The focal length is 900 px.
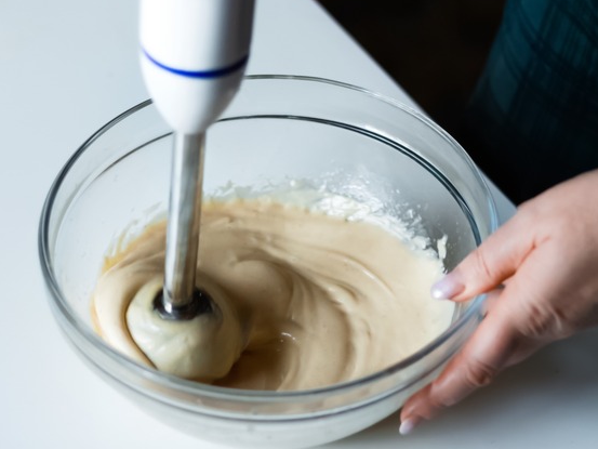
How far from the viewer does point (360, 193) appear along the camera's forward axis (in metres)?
0.93

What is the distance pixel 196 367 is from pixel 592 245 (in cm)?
33

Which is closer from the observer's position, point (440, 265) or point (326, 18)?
point (440, 265)

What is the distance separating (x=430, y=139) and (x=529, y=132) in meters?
0.40

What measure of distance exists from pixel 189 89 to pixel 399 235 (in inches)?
16.4

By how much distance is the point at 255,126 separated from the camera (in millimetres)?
921

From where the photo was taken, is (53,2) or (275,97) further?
(53,2)

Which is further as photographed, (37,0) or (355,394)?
(37,0)

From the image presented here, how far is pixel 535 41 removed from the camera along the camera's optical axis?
3.83 feet

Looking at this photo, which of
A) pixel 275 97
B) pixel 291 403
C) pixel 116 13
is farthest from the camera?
pixel 116 13

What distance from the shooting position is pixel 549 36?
115 centimetres

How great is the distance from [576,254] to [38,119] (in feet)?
1.88

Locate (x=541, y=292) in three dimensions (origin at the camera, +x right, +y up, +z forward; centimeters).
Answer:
(19, -5, 71)

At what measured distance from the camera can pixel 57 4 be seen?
1105 millimetres

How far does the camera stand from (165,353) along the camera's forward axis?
71 cm

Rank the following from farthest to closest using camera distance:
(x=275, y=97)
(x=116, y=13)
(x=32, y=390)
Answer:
(x=116, y=13), (x=275, y=97), (x=32, y=390)

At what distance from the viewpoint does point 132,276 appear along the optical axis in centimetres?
77

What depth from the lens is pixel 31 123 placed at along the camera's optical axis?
961mm

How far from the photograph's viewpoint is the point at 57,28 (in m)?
1.07

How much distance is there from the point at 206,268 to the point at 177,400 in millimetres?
196

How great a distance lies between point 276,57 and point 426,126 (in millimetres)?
253

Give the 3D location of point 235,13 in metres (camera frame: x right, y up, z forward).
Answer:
(-0.04, 0.12, 0.50)

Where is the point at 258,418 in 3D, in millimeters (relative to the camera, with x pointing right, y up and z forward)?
(-28, -136, 636)
